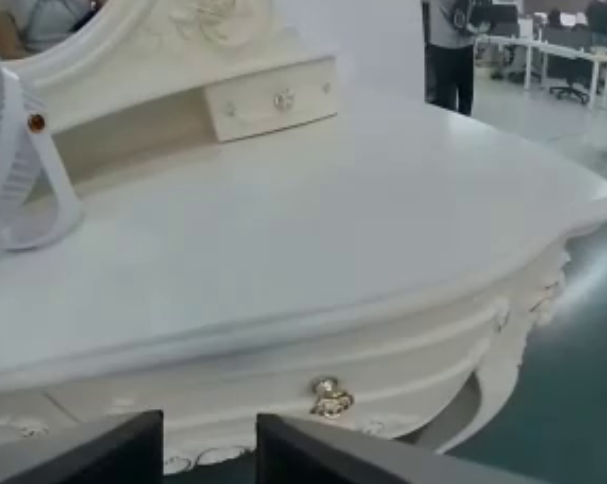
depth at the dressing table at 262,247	218 millimetres.
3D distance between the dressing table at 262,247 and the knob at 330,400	120 millimetres.
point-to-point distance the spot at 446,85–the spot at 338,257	3813 millimetres.
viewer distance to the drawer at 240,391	212 millimetres.
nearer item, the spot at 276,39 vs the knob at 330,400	The knob at 330,400.
